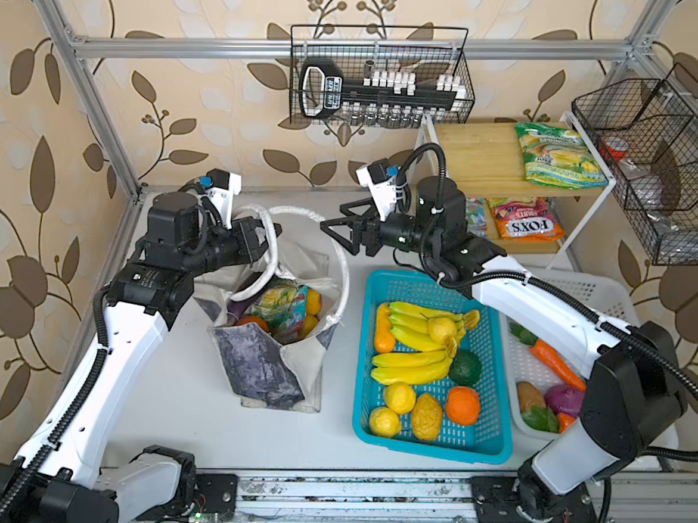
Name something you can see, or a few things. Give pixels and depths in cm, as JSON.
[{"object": "yellow corn cob", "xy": [427, 414], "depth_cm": 80.2}, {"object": "yellow lemon", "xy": [401, 397], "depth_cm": 81.9}, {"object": "small orange fruit", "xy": [385, 341], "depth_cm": 89.8}, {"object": "orange tangerine", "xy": [464, 405], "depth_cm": 79.8}, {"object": "black tool in basket", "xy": [323, 91], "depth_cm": 85.3}, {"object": "green avocado", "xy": [466, 367], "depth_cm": 84.2}]
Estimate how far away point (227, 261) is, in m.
0.63
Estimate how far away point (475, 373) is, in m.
0.84
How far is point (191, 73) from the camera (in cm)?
99.4
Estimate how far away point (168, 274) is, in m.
0.53
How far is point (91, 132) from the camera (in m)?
1.07
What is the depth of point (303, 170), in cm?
121.8
